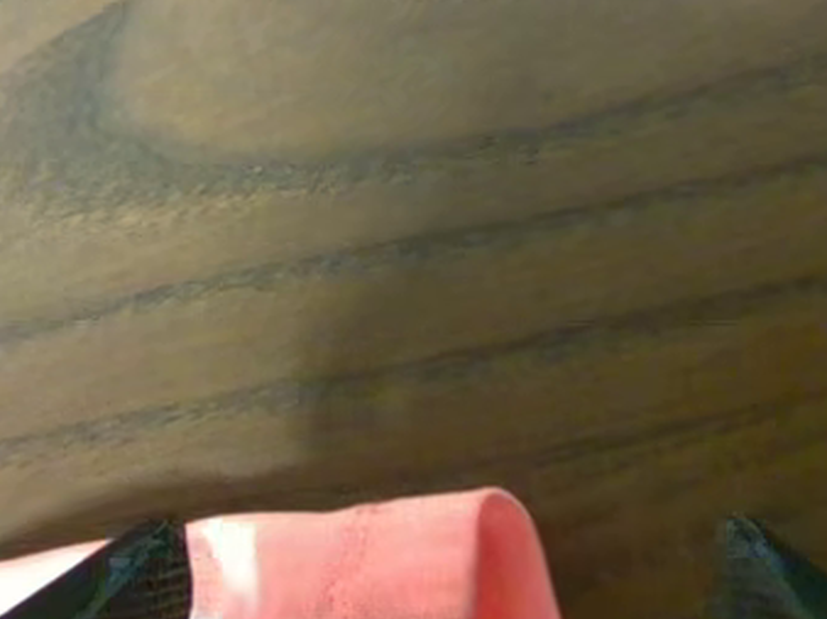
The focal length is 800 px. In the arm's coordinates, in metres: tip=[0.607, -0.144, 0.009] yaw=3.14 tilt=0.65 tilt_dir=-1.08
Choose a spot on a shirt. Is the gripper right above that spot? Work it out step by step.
Shirt: pixel (385, 585)
Going straight down, the gripper lands at: (454, 577)
Offset right in the picture ≈ -0.009 m
Offset up in the picture ≈ -0.001 m
Picture right, in the arm's axes = (cos(yaw), sin(yaw)) = (cos(3.14), sin(3.14)) = (-1.000, 0.002)
Picture up, in the arm's axes = (-sin(yaw), cos(yaw)) = (-0.002, -1.000)
Move = offset right · picture right + offset up · picture up = -0.009 · (-1.000, 0.002) + (-0.001) · (-0.002, -1.000) = (0.009, 0.001) m
Target = tip + move = (0.607, -0.144) + (0.009, 0.001) = (0.616, -0.143) m
Length of the move = √(0.009² + 0.001²) = 0.009 m
Lined up (within 0.02 m)? 0.009 < 0.02, so yes
